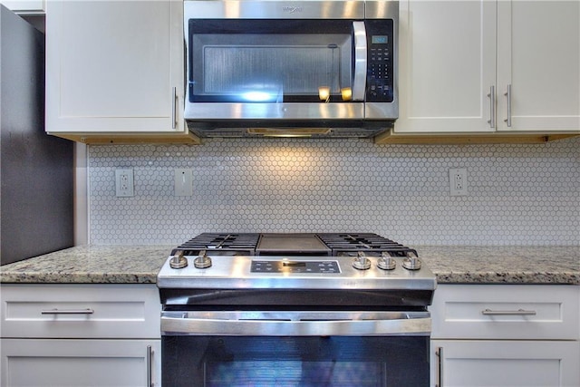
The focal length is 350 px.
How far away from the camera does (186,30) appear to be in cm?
126

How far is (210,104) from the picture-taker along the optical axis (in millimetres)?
1243

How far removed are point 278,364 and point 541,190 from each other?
1400 millimetres

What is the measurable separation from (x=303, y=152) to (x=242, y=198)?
0.35 metres

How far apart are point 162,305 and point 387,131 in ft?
3.35

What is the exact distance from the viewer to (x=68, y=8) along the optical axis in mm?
1280

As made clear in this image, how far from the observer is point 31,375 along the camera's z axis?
1.07m

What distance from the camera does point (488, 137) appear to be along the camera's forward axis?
1.45 m

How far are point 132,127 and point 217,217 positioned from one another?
0.53m

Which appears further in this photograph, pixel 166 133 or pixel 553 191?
pixel 553 191

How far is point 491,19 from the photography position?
4.20 feet

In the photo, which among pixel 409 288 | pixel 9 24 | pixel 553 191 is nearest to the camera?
pixel 409 288

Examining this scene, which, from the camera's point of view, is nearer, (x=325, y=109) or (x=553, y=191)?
(x=325, y=109)

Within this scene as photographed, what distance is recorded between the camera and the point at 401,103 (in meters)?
1.30

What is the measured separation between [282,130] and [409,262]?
2.35 feet

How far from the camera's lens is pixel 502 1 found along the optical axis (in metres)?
1.28

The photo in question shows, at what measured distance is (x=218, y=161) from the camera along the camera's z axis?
1.59 metres

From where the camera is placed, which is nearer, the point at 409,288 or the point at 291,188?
the point at 409,288

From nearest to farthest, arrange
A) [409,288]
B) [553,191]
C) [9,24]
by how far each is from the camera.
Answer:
1. [409,288]
2. [9,24]
3. [553,191]

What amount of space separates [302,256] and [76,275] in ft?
2.27

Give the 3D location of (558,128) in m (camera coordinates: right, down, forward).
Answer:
(1.00, -0.24, 1.29)

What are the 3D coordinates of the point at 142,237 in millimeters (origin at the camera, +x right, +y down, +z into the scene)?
(-670, 198, 1582)

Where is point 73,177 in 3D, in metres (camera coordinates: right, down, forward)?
(-0.98, -0.07, 1.58)
